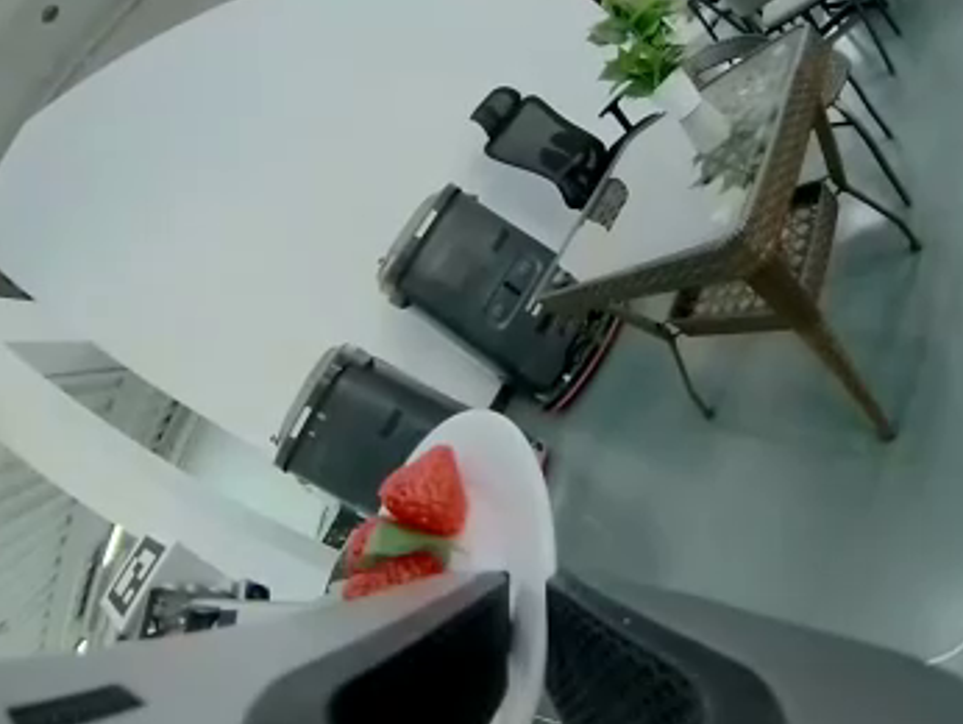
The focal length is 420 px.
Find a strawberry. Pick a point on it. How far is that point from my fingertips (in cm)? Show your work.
Where the fingertips would meet: pixel (504, 574), depth ≈ 10.7 cm
Strawberry: pixel (424, 497), depth ≈ 13.7 cm
Forward = object depth − fingertip depth = 13.7 − 10.7 = 3.0 cm
Right of the fingertips ≈ -2.9 cm
Down from the fingertips ≈ -1.2 cm
Straight-line distance = √(forward² + right² + down²) = √(3.0² + (-2.9)² + (-1.2)²) = 4.3 cm
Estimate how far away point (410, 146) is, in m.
2.103
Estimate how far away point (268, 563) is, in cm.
137.3
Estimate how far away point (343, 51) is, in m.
1.942
